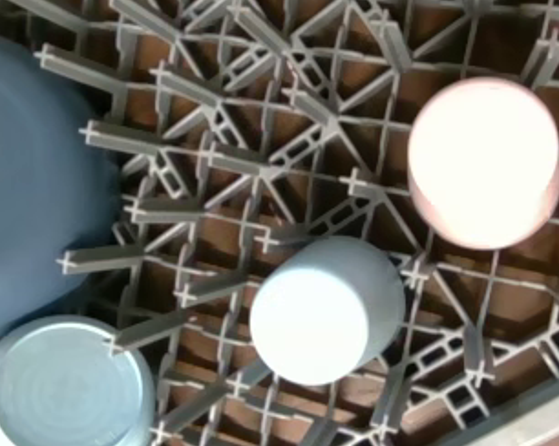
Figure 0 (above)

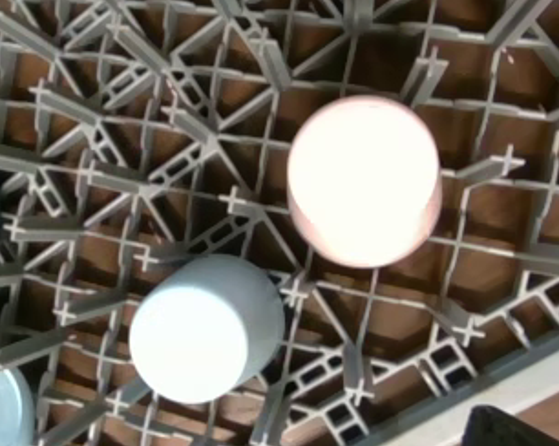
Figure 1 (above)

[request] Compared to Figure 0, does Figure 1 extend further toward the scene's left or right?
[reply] right
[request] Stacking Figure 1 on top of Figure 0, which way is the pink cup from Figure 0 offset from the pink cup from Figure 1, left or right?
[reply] right
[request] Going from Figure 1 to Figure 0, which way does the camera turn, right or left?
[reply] left
